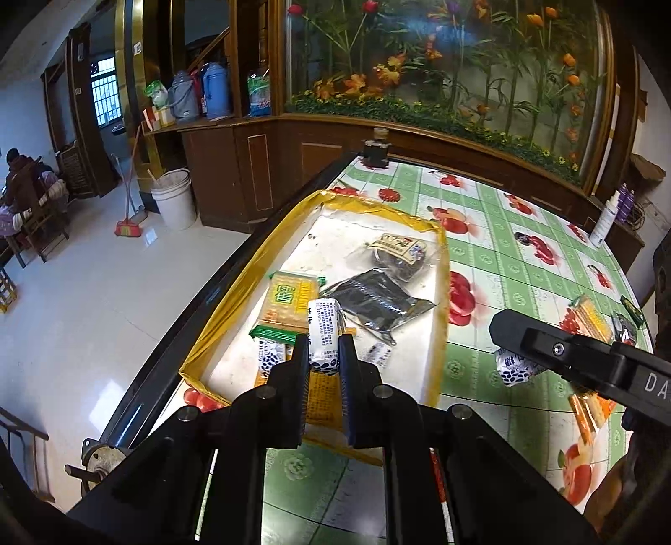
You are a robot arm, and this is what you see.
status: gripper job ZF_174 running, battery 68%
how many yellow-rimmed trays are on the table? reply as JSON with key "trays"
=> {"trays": 1}
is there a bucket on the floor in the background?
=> Yes, a white one.
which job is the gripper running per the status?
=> ZF_174
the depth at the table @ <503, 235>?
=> 38.4 cm from the camera.
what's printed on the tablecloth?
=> It has green and white checks with red fruit pictures.
